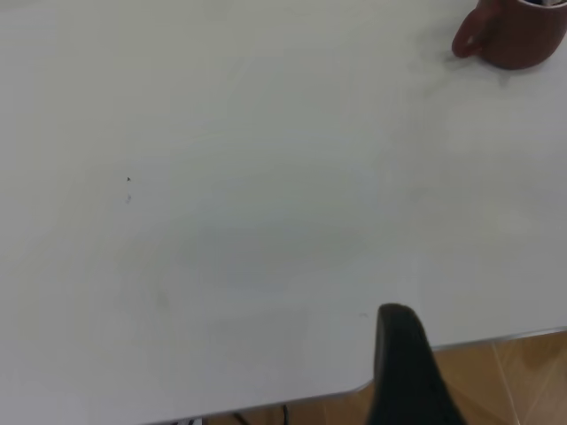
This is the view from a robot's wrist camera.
**Give the depth of the surface at (354,129) relative to the camera.
1: 33 inches 2: 75 inches 3: 50 inches 4: 22 inches**
4

**How far from the camera would you say the surface at (409,139) is?
1: 14 inches 2: 21 inches 3: 9 inches**
2

**the surface at (97,367) or the surface at (73,162) nearer to camera
1: the surface at (73,162) 2: the surface at (97,367)**
2

**Which is the far one, the surface at (448,331) or the surface at (182,159)?
1: the surface at (182,159) 2: the surface at (448,331)**
1

**Estimate the distance from the camera to the surface at (409,30).
1: 15 inches 2: 24 inches 3: 38 inches 4: 9 inches**
2

**Give me the direct distance from the surface at (409,30) to the surface at (409,139). [inches] No need to be exact.**
6 inches.

